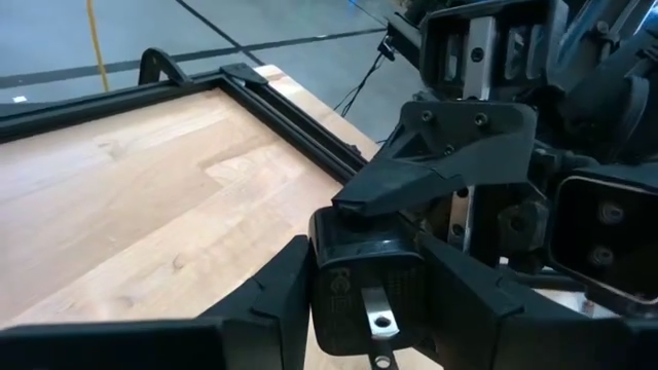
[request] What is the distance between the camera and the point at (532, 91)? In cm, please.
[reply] The camera is 15.1 cm from the point at (532, 91).
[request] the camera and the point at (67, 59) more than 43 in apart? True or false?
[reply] true
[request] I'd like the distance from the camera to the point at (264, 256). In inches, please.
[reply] About 14.2 in from the camera.
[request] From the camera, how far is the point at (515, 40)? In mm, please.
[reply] That's 139 mm.
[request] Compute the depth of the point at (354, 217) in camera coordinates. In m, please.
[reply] Looks like 0.105 m.
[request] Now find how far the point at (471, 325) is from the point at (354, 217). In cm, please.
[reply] My estimate is 4.7 cm.
